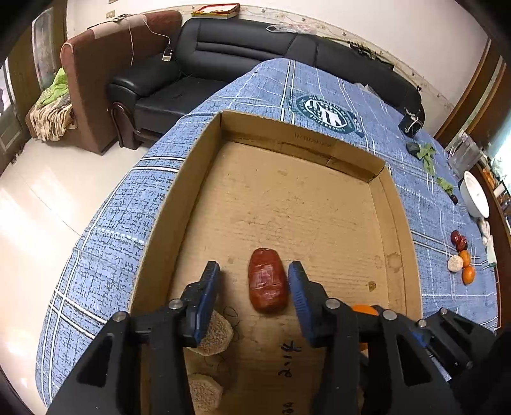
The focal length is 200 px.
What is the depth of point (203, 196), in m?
0.162
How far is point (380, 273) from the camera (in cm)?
15.7
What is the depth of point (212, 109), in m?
0.232
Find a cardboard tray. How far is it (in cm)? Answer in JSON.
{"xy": [258, 182], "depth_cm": 18.1}
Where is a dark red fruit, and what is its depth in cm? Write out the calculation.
Pixel: (267, 277)
Opposite edges: (248, 281), (286, 279)
Size in pixels = √((286 − 248)² + (281 − 279)²) = 38 px
Real size ≈ 2.3 cm
Distance from the camera = focal length × real size / size in pixels = 200 × 2.3 / 38 = 12.1 cm
